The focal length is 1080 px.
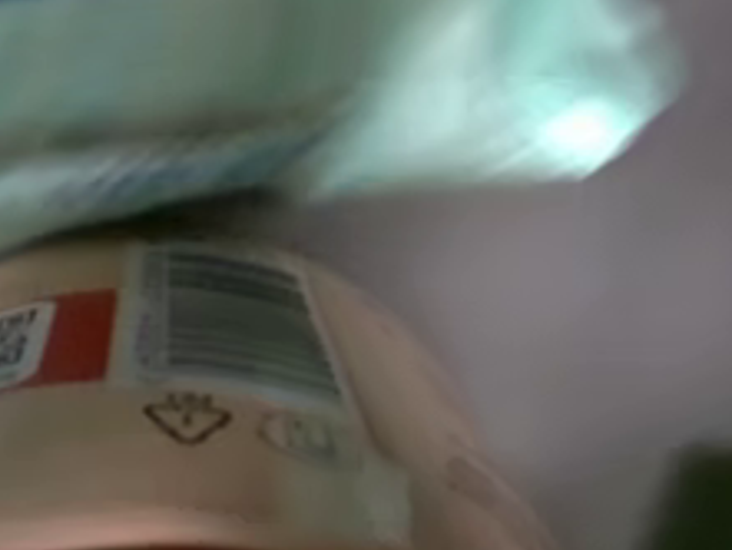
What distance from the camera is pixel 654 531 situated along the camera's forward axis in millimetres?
122

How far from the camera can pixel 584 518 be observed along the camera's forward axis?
120 millimetres

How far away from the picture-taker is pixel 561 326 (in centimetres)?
11.3

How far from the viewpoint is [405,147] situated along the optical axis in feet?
0.289

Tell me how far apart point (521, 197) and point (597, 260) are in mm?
10

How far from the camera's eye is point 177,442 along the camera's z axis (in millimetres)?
63

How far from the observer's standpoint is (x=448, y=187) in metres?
0.108

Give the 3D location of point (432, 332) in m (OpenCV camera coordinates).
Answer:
(0.006, 0.006, 0.112)

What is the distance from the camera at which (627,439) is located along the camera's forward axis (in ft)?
0.387

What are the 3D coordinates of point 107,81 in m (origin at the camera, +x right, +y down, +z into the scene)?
(-0.019, -0.014, 0.076)

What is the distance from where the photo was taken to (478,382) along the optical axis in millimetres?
115

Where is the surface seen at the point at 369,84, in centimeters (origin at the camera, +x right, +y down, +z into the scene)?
(0.0, -1.4, 8.2)

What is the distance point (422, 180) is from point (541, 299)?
0.025m

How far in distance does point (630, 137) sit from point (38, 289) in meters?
0.059

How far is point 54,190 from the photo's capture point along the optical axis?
8.0cm

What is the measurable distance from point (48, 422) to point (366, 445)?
0.020 meters
